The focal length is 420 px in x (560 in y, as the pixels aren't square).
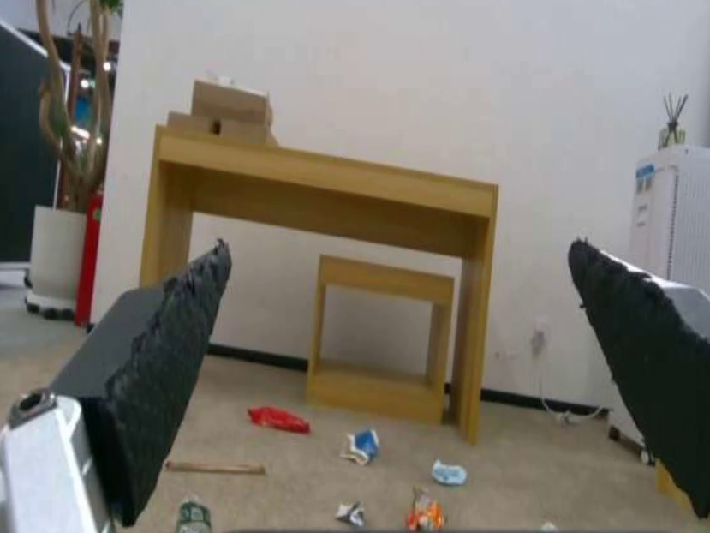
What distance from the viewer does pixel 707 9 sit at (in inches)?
88.09

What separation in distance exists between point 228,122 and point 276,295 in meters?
0.820

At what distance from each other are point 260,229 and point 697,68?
99.67 inches

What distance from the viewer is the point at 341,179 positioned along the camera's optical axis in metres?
1.612

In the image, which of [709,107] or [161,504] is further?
[709,107]

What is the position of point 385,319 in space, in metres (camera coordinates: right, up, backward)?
(0.164, -0.212, -2.212)

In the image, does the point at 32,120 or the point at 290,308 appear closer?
the point at 290,308

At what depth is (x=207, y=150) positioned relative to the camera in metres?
1.611

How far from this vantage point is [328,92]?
2.222 meters

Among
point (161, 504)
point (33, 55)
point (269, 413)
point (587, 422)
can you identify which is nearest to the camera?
point (161, 504)

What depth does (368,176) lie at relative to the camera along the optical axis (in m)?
1.609

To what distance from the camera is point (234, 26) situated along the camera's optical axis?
221.9cm

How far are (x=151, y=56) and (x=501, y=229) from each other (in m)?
2.007

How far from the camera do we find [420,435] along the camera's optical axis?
159.3cm

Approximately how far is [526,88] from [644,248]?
2.888 ft

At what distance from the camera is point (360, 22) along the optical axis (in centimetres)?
222.0

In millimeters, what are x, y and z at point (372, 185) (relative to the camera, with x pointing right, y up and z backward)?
(66, 237, -1613)

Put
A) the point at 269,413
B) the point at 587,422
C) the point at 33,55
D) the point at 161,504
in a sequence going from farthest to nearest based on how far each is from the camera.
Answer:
1. the point at 33,55
2. the point at 587,422
3. the point at 269,413
4. the point at 161,504

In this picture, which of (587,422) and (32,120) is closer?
(587,422)

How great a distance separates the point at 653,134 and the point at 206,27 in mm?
2499

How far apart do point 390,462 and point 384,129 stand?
136.0cm

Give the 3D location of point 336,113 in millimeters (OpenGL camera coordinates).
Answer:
(-102, 618, -2223)

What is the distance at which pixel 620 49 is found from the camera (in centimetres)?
223.0
